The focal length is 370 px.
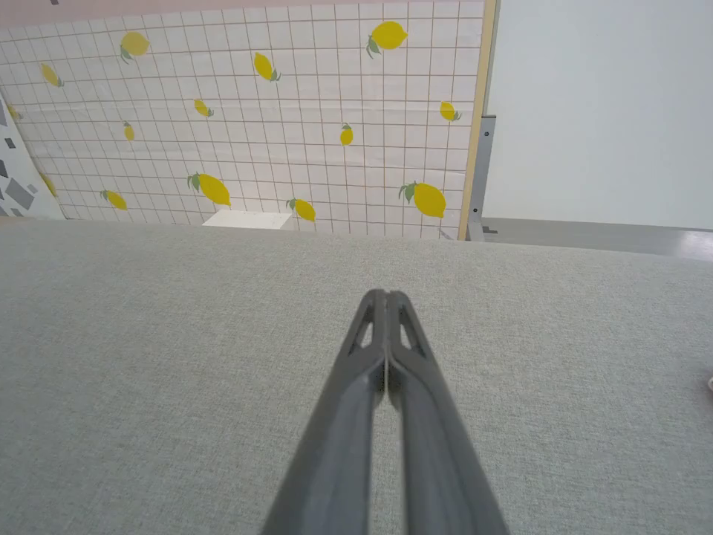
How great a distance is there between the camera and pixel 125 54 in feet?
2.875

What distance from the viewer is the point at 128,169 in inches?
41.90

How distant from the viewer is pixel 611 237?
1.060m

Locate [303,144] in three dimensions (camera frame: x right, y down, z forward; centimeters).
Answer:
(-13.0, -30.5, 91.7)

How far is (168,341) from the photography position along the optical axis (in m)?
0.301

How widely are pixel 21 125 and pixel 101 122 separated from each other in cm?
28.3

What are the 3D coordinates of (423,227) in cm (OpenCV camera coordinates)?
(18.0, -10.5, 96.9)

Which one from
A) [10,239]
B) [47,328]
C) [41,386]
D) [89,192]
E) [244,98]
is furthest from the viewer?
[89,192]

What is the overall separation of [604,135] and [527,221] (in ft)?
0.969

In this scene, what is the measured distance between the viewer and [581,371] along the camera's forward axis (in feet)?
0.847

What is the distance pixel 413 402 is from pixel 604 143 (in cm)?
111.6

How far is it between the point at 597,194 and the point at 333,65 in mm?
789

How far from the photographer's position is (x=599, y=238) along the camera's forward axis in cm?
106.7

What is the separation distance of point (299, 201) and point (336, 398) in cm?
96.8

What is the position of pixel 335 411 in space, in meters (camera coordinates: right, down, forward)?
(-0.004, 0.028, 0.071)

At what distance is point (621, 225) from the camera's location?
1.034 meters

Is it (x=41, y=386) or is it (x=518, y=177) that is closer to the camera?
(x=41, y=386)

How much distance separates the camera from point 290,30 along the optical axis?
781mm

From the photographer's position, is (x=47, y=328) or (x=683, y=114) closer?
(x=47, y=328)

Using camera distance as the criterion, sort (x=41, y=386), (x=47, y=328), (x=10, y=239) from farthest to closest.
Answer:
(x=10, y=239) → (x=47, y=328) → (x=41, y=386)

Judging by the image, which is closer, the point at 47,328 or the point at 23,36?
the point at 47,328

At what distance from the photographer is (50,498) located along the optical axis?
0.207 meters

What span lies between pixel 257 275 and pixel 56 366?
0.175 m
